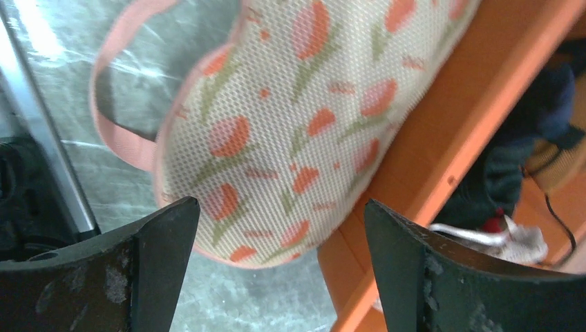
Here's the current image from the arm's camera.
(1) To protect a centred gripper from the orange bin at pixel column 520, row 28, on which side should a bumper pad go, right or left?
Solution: Right
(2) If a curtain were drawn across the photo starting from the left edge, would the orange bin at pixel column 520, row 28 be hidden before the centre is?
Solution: No
